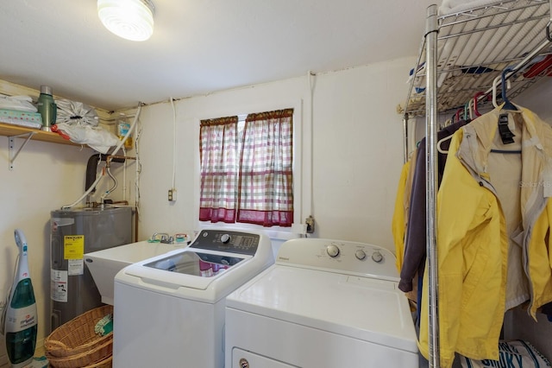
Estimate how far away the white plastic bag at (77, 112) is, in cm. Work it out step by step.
Endpoints: (56, 113), (98, 117)
Real size ≈ 38.0 cm
Size in the image = √((98 - 56)² + (117 - 113)²) = 42 px
Focal length ≈ 240 px
Depth = focal length × real size / size in the image = 240 × 38.0 / 42 = 217.1 cm
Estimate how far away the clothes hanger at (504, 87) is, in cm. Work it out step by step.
Endpoints: (505, 68), (510, 109)
Real size ≈ 13.7 cm
Size in the image = √((510 - 505)² + (109 - 68)²) = 41 px
Depth = focal length × real size / size in the image = 240 × 13.7 / 41 = 80.2 cm
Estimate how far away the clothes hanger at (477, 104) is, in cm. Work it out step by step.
Endpoints: (479, 91), (475, 117)
Real size ≈ 10.7 cm
Size in the image = √((479 - 475)² + (117 - 91)²) = 26 px
Depth = focal length × real size / size in the image = 240 × 10.7 / 26 = 98.8 cm
